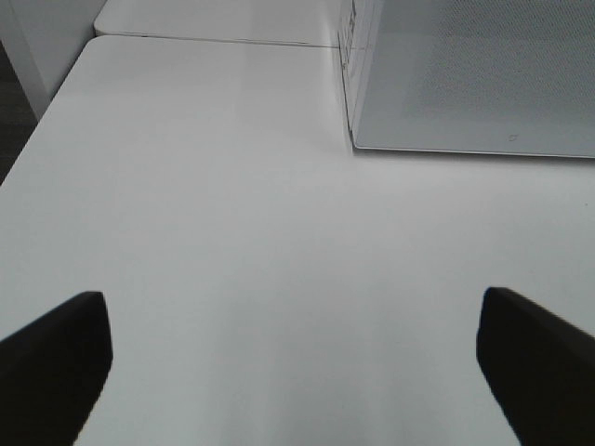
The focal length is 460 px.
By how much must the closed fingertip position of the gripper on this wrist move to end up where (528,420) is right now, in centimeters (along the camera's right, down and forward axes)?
(5.1, 1.6, -2.0)

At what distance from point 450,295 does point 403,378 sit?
8.8 cm

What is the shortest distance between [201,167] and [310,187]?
4.63 inches

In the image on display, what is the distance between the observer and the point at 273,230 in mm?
433

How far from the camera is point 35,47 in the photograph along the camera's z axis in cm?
53.5

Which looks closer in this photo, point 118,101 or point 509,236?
point 509,236

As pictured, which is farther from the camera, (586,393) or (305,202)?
(305,202)

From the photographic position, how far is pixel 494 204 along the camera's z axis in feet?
1.499

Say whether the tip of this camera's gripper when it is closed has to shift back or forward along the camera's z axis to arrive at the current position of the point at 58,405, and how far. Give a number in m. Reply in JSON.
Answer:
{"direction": "back", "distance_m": 0.025}

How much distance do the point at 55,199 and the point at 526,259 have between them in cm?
44.6

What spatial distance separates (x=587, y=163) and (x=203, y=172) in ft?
1.349

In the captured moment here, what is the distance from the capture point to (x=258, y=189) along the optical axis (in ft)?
1.534

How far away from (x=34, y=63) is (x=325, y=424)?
0.498m

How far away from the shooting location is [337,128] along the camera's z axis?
0.537 m

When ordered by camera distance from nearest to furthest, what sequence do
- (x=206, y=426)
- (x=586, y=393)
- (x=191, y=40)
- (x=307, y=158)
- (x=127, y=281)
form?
1. (x=586, y=393)
2. (x=206, y=426)
3. (x=127, y=281)
4. (x=307, y=158)
5. (x=191, y=40)

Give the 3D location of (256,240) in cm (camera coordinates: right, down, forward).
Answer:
(-3.7, 3.5, 42.4)

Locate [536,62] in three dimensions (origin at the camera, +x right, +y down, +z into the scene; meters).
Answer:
(0.211, -0.123, 0.406)

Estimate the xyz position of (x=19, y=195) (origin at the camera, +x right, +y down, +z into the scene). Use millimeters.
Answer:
(-270, -7, 452)

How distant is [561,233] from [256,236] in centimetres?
28.7

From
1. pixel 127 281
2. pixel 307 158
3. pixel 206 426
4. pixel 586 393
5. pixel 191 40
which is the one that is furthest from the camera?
pixel 191 40

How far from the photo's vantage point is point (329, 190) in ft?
1.543

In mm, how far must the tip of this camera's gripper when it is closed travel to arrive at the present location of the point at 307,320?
258

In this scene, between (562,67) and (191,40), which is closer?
(562,67)

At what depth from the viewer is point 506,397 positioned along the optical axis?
10.9 centimetres

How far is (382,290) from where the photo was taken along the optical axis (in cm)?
39.4

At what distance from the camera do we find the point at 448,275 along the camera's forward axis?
0.406 meters

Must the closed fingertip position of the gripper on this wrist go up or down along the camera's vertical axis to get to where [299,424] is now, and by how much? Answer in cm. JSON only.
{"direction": "down", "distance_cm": 12.0}
